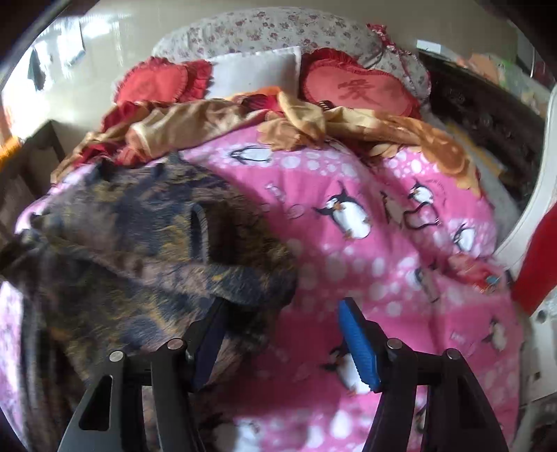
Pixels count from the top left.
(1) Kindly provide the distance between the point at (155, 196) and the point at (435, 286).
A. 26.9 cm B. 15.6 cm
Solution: A.
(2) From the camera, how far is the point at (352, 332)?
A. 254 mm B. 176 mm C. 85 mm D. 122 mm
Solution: C.
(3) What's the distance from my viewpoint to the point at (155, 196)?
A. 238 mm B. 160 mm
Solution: B.
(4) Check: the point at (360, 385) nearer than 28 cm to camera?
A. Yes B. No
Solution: A.
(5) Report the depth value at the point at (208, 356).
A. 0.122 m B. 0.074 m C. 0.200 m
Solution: B.
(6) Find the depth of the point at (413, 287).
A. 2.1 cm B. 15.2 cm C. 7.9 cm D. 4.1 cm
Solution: B.
